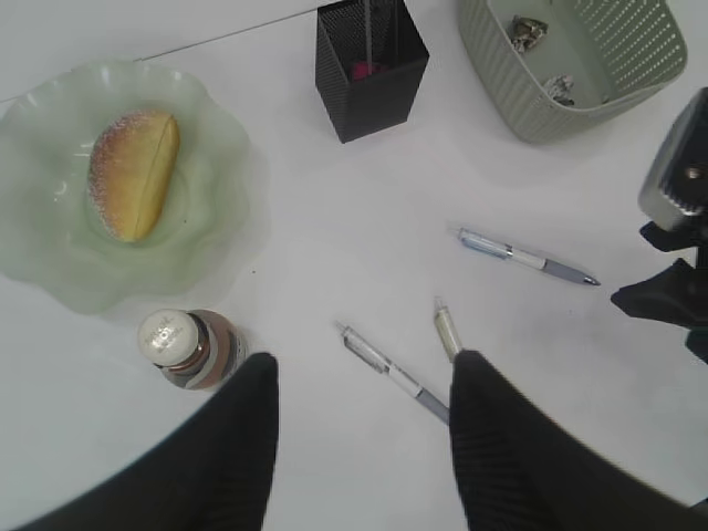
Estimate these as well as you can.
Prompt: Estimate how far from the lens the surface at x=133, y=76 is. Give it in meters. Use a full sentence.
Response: Relative to the camera, the surface at x=133, y=76 sits at a depth of 0.480 m.

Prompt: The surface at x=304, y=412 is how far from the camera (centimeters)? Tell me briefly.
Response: The surface at x=304, y=412 sits 46.4 cm from the camera.

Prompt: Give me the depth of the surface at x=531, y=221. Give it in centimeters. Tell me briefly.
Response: The surface at x=531, y=221 is at a depth of 52.7 cm.

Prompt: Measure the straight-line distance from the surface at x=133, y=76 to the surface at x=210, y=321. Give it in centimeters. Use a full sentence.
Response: The direct distance between the surface at x=133, y=76 and the surface at x=210, y=321 works out to 24.6 cm.

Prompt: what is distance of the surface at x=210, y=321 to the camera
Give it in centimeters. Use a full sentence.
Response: The surface at x=210, y=321 has a depth from the camera of 37.3 cm.

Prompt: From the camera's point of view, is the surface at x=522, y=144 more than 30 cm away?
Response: Yes

